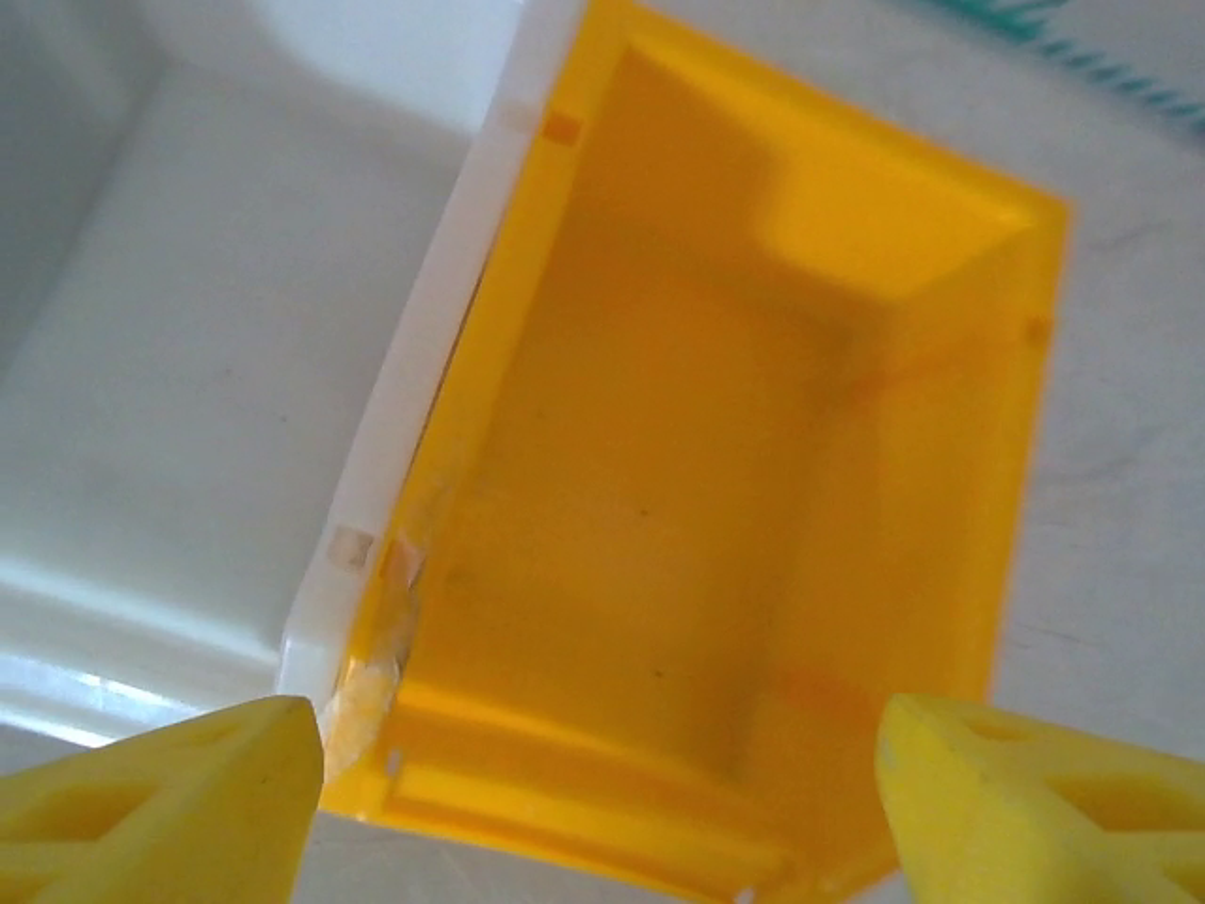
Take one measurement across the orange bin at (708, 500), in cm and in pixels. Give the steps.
Physical size ~ 17.8 cm
Edges: (591, 868), (867, 117)
Apparent size = sqrt((867 - 591)**2 + (868 - 117)**2) = 800 px
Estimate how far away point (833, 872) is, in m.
0.160
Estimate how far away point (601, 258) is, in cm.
22.3
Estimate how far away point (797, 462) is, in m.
0.224
